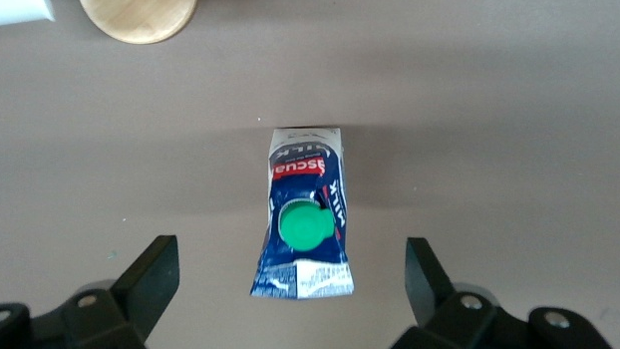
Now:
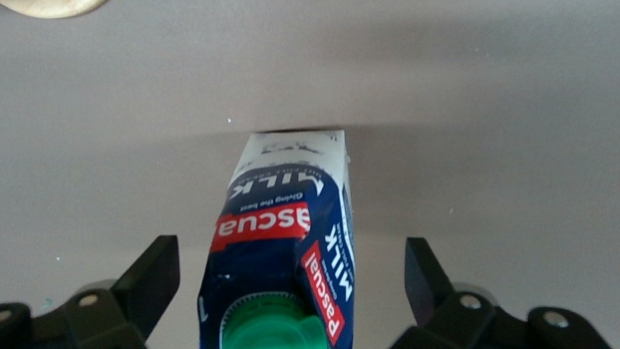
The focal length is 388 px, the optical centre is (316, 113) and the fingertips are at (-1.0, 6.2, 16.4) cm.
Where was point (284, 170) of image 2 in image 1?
[306, 144]
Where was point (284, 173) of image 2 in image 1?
[307, 145]
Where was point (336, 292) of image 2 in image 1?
[335, 219]
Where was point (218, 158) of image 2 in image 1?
[249, 146]
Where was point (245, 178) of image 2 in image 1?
[283, 149]
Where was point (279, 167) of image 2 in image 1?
[303, 143]
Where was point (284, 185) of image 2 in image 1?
[308, 151]
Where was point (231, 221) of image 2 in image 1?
[282, 166]
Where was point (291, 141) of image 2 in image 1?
[305, 132]
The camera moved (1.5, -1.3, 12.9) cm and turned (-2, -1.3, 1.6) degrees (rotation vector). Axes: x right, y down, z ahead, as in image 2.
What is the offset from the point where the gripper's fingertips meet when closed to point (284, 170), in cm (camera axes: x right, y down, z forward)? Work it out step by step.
In image 1: (306, 144)
Lens distortion: small
Without the rotation = (306, 144) rotated by (2, 1.3, -1.6) degrees = (315, 131)
Disparity in y = 131 - 170 = -39 px
Pixels from centre = 131 - 113 = 18 px
Depth = (focal length * move down - pixels from centre * move ahead) / disparity = (388 * (-1.3) - 18 * 12.9) / (-39) = (-504.4 - 232.2) / (-39) = -736.6 / (-39) = 18.9 cm
Right of the camera = (x - centre x) * depth / focal length = (284 - 316) * 18.9 / 388 = -1.6 cm
Down from the camera = (y - centre y) * depth / focal length = (170 - 113) * 18.9 / 388 = 2.8 cm
Offset = (right, down, depth) - fingertips = (-1.6, 2.8, 18.9) - (-1.0, 6.2, 16.4) = (-0.6, -3.4, 2.5) cm
Would closing now pinch that exact spot? no
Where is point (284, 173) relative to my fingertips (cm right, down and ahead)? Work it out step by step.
In image 1: (307, 145)
Lens distortion: small
Without the rotation = (307, 145) rotated by (2, 1.3, -1.6) degrees = (317, 132)
Disparity in y = 132 - 173 = -41 px
Pixels from centre = 132 - 113 = 19 px
Depth = (focal length * move down - pixels from centre * move ahead) / disparity = (388 * (-1.3) - 19 * 12.9) / (-41) = (-504.4 - 245.1) / (-41) = -749.5 / (-41) = 18.3 cm
Right of the camera = (x - centre x) * depth / focal length = (284 - 316) * 18.3 / 388 = -1.5 cm
Down from the camera = (y - centre y) * depth / focal length = (173 - 113) * 18.3 / 388 = 2.8 cm
Offset = (right, down, depth) - fingertips = (-1.5, 2.8, 18.3) - (-1.0, 6.2, 16.4) = (-0.5, -3.4, 1.9) cm
Would closing now pinch that exact spot? no
